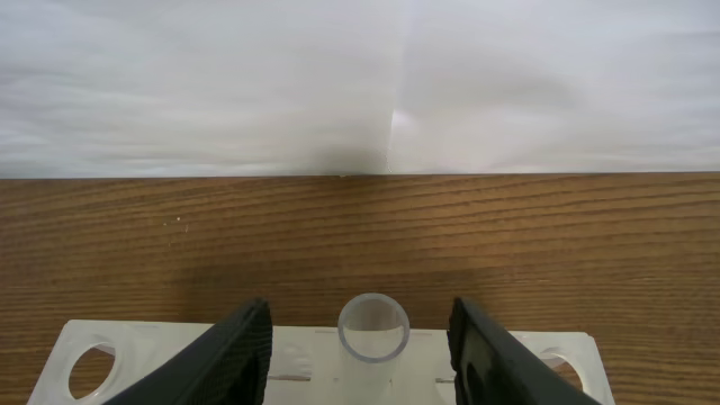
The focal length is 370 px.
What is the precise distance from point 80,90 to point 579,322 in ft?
1.081

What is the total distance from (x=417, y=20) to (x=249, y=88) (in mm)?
104

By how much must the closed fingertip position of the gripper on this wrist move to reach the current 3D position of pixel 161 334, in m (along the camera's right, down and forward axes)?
(-0.066, 0.013, 0.022)

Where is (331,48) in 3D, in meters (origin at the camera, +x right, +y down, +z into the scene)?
(-0.016, -0.085, 0.197)

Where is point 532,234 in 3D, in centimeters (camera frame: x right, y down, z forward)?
(11.8, 1.9, 25.1)

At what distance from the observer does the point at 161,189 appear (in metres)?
0.275

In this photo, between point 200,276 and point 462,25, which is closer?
point 462,25

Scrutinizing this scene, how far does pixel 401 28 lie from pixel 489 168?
0.133 metres

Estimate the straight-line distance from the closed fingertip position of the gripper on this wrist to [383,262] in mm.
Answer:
142

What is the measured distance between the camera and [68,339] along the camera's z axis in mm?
121

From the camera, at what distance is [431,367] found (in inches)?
4.56

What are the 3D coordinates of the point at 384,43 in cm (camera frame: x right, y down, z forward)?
(1.3, -8.7, 19.5)

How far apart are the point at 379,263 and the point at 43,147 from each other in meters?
0.251

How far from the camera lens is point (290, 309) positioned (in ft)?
0.728

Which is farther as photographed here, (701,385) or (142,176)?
(142,176)

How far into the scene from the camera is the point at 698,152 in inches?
10.41

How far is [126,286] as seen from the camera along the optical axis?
0.759 feet

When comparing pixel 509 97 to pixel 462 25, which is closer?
pixel 462 25

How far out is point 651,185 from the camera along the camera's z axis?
275 millimetres

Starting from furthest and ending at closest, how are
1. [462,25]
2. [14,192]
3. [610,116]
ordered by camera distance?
[14,192]
[610,116]
[462,25]

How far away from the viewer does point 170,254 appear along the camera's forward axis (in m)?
0.244

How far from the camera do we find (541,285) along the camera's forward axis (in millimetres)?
230

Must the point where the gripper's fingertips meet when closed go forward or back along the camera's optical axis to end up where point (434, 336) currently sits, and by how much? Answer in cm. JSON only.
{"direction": "forward", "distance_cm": 2.2}

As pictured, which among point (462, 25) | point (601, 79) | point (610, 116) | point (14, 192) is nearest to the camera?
point (462, 25)

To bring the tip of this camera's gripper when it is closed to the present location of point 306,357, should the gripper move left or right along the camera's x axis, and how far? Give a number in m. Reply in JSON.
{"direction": "left", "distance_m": 0.018}

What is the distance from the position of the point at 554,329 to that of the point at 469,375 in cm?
16.4

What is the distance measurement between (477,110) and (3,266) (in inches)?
12.79
